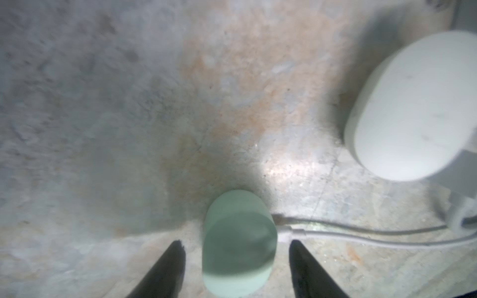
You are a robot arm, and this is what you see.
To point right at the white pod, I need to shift 2.8 in right and 2.9 in up.
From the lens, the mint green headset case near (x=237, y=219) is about 3.3 in away.
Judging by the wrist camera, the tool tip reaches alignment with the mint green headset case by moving up.
